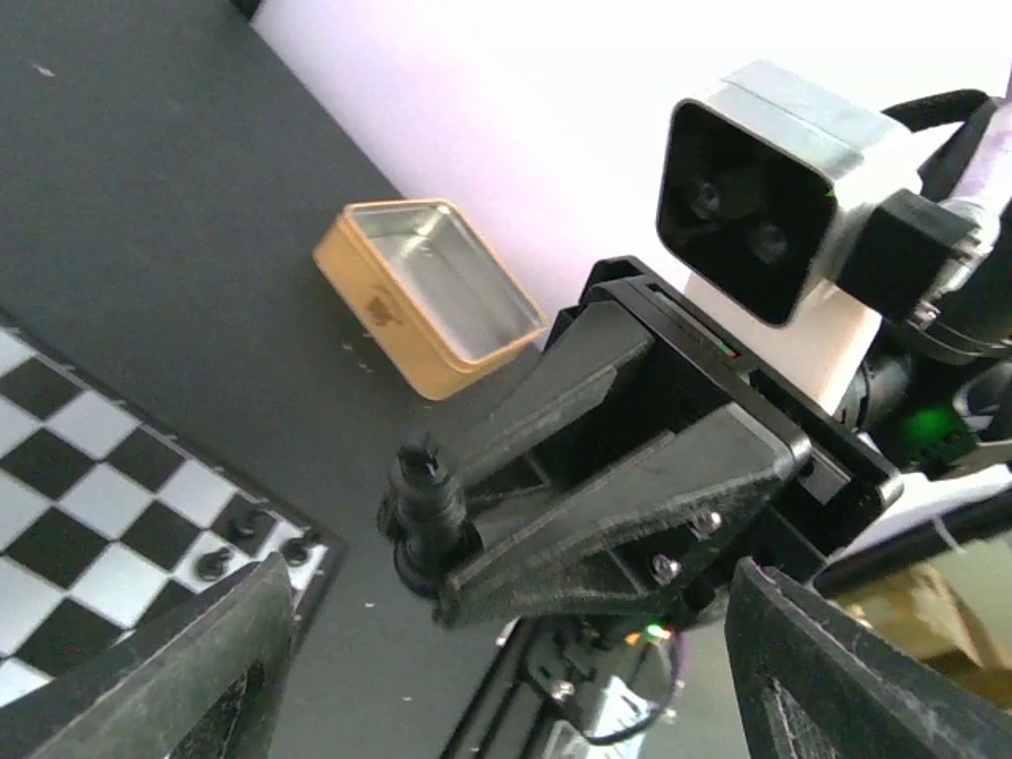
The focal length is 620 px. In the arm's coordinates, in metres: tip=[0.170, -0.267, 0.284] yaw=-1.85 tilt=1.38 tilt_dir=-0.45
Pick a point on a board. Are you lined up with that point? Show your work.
Board: pixel (117, 513)
Spot straight below the gripper: below the image
Gap right in the image ≈ -0.049 m
Gap up in the image ≈ 0.142 m
Image right, in the arm's axes = (cos(yaw), sin(yaw)) = (cos(-1.85), sin(-1.85)) = (-0.276, -0.961)
Image up, in the arm's axes = (-sin(yaw), cos(yaw)) = (0.961, -0.276)
Move = gap right × image right + gap up × image up = -0.049 × (-0.276, -0.961) + 0.142 × (0.961, -0.276) = (0.150, 0.008) m
New position = tip + move = (0.170, -0.267) + (0.150, 0.008) = (0.320, -0.259) m
Distance to move = √(0.150² + 0.008²) = 0.150 m
Lined up (within 0.02 m)? 0.150 ≥ 0.02, so no
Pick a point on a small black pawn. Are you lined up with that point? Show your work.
Small black pawn: pixel (212, 565)
Spot straight below the gripper: below the image
Gap right in the image ≈ 0.004 m
Gap up in the image ≈ 0.132 m
Image right, in the arm's axes = (cos(yaw), sin(yaw)) = (cos(-1.85), sin(-1.85)) = (-0.276, -0.961)
Image up, in the arm's axes = (-sin(yaw), cos(yaw)) = (0.961, -0.276)
Move = gap right × image right + gap up × image up = 0.004 × (-0.276, -0.961) + 0.132 × (0.961, -0.276) = (0.126, -0.040) m
New position = tip + move = (0.170, -0.267) + (0.126, -0.040) = (0.296, -0.307) m
Distance to move = √(0.126² + (-0.040)²) = 0.132 m
Lined up (within 0.02 m)? 0.132 ≥ 0.02, so no
